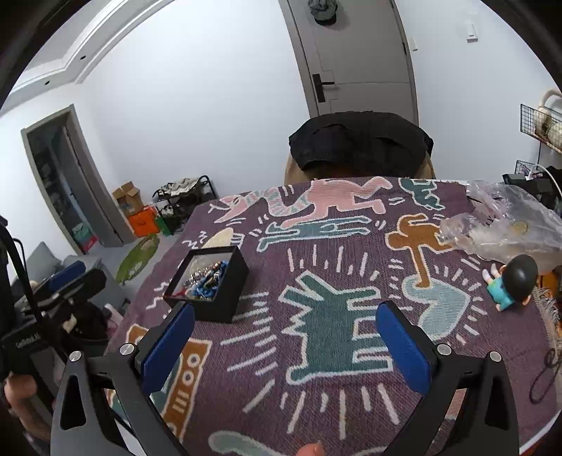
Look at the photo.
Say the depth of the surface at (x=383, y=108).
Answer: The depth at the surface at (x=383, y=108) is 4.3 ft.
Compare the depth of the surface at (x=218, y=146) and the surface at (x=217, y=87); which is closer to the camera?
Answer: Comparing the surface at (x=218, y=146) with the surface at (x=217, y=87), the nearer to the camera is the surface at (x=217, y=87).
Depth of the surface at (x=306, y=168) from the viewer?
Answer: The z-distance from the camera to the surface at (x=306, y=168) is 2.2 ft.
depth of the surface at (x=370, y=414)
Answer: From the viewpoint of this photo, the surface at (x=370, y=414) is 0.5 ft away.
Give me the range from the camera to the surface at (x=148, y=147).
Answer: The camera sees the surface at (x=148, y=147) at a depth of 5.7 ft.
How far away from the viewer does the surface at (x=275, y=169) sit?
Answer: The distance between the lens and the surface at (x=275, y=169) is 5.9 ft.
